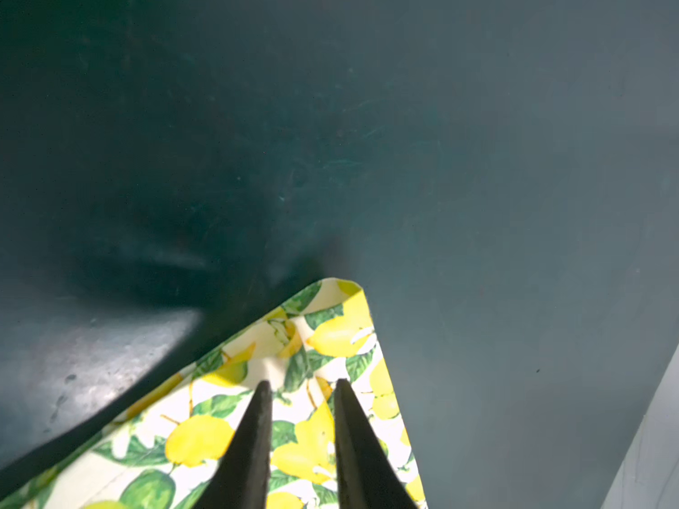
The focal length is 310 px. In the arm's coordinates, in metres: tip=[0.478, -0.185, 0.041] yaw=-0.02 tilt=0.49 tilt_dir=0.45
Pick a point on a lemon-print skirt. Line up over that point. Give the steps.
Lemon-print skirt: at (145, 464)
Spot straight below the gripper: (274, 362)
Error right in the image ≈ -0.046 m
Error up in the image ≈ -0.025 m
Image right, in the arm's axes = (cos(yaw), sin(yaw)) = (cos(-0.02), sin(-0.02)) = (1.000, -0.020)
Image up, in the arm's axes = (-sin(yaw), cos(yaw)) = (0.020, 1.000)
Move = error right × image right + error up × image up = -0.046 × (1.000, -0.020) + (-0.025) × (0.020, 1.000) = (-0.046, -0.024) m
New position = tip + move = (0.478, -0.185) + (-0.046, -0.024) = (0.432, -0.209) m
Distance to move = √((-0.046)² + (-0.024)²) = 0.052 m
Lined up to begin with (within 0.02 m)? 0.052 ≥ 0.02, so no
